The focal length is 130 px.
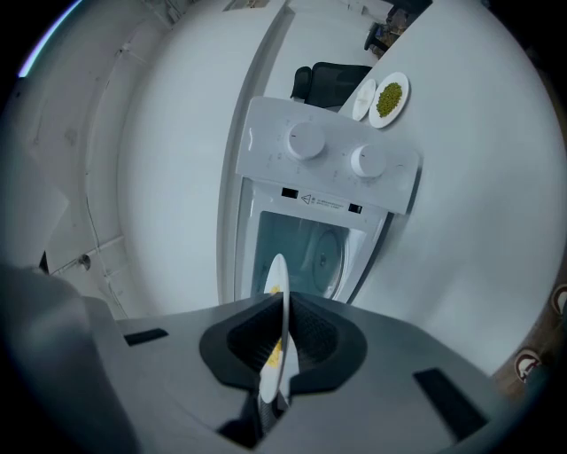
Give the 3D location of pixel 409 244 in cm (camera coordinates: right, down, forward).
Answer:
(19.5, 2.7, 16.4)

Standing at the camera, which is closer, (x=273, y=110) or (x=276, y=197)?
(x=273, y=110)

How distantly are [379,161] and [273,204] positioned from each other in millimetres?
161

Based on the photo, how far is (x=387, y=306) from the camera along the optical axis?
0.566 ft

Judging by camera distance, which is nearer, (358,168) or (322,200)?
(358,168)

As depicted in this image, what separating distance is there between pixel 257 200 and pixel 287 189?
49 millimetres

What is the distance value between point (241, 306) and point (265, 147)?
16.4 cm

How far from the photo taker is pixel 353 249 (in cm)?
24.9

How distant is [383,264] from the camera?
0.690 feet

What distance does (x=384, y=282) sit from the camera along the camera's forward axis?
0.195m

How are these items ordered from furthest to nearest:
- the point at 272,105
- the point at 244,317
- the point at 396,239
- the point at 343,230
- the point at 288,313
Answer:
the point at 343,230, the point at 396,239, the point at 272,105, the point at 288,313, the point at 244,317

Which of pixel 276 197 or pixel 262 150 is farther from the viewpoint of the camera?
pixel 276 197

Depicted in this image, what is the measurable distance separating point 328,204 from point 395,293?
0.185m

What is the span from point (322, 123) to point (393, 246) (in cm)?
22.4

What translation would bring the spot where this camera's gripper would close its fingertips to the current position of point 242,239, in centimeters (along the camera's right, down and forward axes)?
(-6.6, -3.1, 11.3)

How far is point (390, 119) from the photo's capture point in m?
0.210

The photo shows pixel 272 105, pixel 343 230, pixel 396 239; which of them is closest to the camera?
pixel 272 105

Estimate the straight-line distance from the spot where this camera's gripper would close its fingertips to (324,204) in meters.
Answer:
0.150

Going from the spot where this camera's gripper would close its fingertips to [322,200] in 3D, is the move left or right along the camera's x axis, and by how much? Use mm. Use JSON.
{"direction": "right", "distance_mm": 64}

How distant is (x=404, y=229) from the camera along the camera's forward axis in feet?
0.588

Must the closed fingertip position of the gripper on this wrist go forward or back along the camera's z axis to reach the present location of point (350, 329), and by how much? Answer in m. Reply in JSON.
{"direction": "back", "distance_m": 0.055}

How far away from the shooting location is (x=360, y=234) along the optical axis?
0.785 ft

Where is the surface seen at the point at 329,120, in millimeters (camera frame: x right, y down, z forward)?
(53, -129, 132)

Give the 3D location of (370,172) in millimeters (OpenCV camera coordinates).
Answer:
(105, -67, 142)

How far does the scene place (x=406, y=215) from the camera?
18.0 centimetres

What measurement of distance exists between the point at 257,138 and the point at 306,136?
0.059 metres

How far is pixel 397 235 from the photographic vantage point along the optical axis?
0.193 meters
